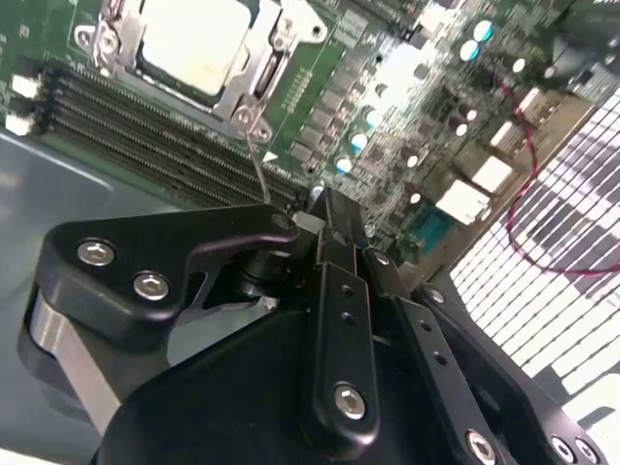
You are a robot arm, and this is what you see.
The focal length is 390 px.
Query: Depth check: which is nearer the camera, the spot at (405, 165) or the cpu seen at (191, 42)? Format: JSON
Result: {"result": "cpu seen at (191, 42)"}
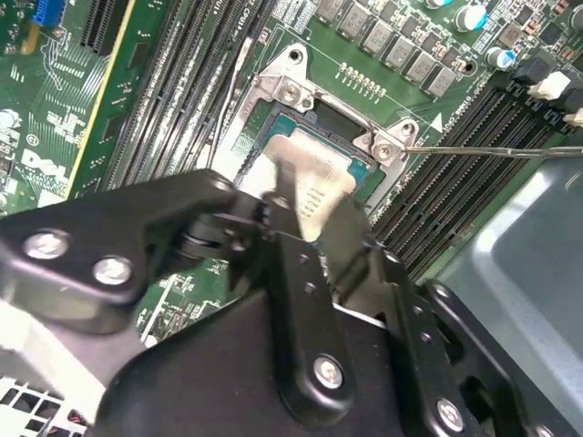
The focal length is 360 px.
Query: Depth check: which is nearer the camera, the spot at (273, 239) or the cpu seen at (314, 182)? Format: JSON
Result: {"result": "spot at (273, 239)"}
